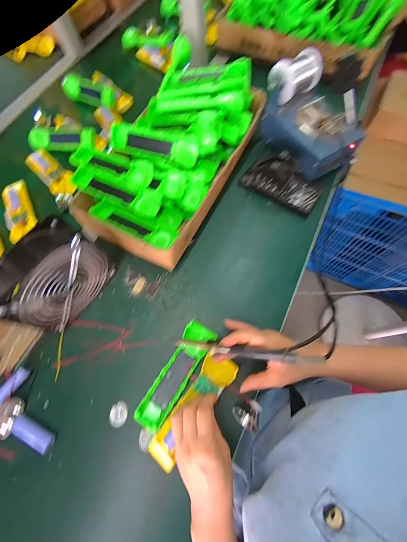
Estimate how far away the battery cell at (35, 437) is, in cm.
34.4
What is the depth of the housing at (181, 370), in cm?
36.7
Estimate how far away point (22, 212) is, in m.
0.482
